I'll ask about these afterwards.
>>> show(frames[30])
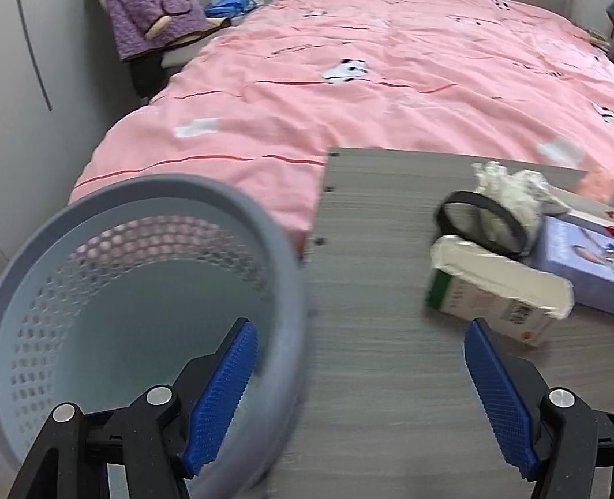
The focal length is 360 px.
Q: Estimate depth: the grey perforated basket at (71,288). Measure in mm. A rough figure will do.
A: 279
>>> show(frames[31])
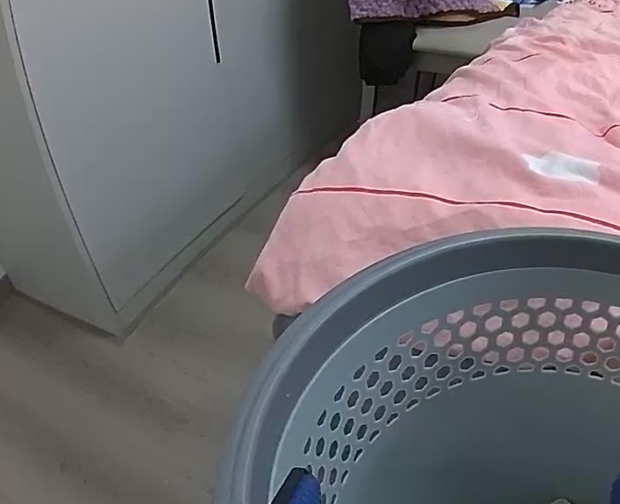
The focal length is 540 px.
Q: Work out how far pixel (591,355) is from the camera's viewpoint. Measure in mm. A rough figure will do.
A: 258
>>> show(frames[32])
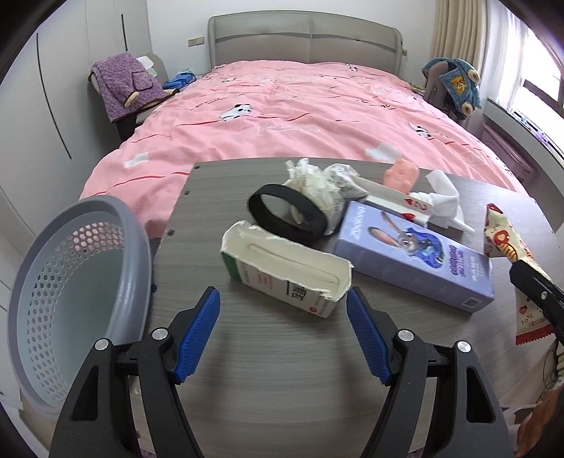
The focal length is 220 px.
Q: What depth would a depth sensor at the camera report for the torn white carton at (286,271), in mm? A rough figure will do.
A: 126
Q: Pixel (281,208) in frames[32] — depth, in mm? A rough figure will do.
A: 202
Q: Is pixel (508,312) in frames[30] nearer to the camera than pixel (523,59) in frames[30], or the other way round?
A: pixel (508,312) in frames[30]
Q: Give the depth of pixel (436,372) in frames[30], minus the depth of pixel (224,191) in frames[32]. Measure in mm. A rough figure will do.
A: -42
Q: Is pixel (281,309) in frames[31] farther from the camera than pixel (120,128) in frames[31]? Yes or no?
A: No
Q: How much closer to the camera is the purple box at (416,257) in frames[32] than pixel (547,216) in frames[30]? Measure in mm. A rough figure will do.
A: 69
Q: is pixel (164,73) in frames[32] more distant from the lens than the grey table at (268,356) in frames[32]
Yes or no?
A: Yes
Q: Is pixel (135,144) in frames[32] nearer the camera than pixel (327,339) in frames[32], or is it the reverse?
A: pixel (327,339) in frames[32]
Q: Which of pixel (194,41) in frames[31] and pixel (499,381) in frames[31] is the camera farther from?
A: pixel (194,41) in frames[31]
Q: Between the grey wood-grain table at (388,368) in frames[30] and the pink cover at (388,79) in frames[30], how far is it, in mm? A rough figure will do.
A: 564
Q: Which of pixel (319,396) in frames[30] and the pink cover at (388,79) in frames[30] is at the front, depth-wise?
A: pixel (319,396) in frames[30]
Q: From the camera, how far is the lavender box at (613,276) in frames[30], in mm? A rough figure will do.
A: 162
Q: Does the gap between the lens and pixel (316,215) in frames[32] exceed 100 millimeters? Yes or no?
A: Yes
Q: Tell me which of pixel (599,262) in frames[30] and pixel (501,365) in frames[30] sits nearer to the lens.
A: pixel (501,365) in frames[30]
